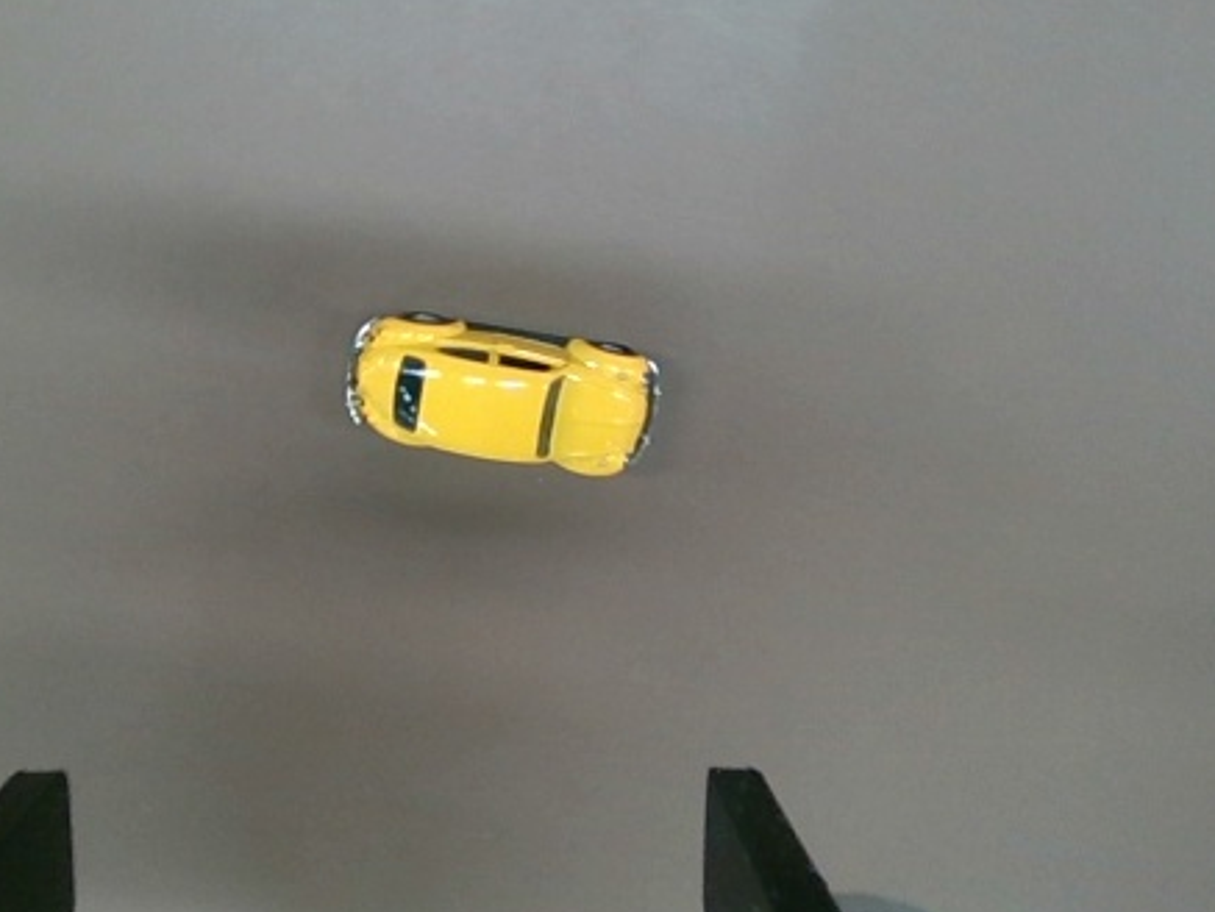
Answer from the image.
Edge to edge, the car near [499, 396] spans 4.6 cm.
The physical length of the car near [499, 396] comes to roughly 10.9 cm.
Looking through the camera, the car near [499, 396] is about 36.9 cm away.
